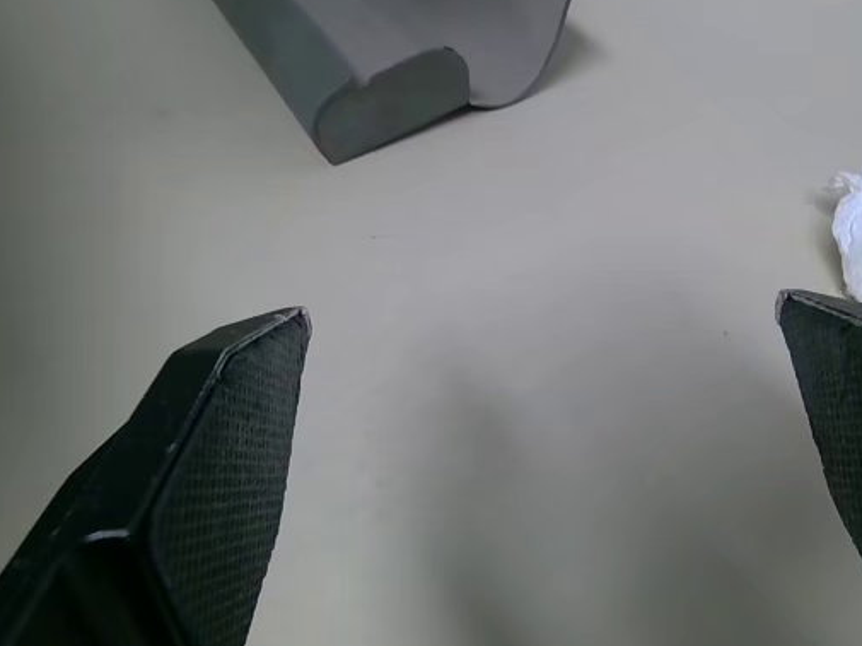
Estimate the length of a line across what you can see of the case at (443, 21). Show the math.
Real span ≈ 13.5 cm
Edge pixels: (227, 21), (564, 21)
Span in pixels = 564 − 227 = 337 px
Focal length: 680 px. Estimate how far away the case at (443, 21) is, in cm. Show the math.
Depth = focal length × real span ÷ span in pixels = 680 × 13.5 ÷ 337 = 27.2 cm
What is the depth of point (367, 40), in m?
0.289
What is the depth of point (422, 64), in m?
0.225
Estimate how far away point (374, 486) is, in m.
0.162
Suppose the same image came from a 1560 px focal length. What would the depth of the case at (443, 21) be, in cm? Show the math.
Depth = focal length × real span ÷ span in pixels = 1560 × 13.5 ÷ 337 = 62.5 cm
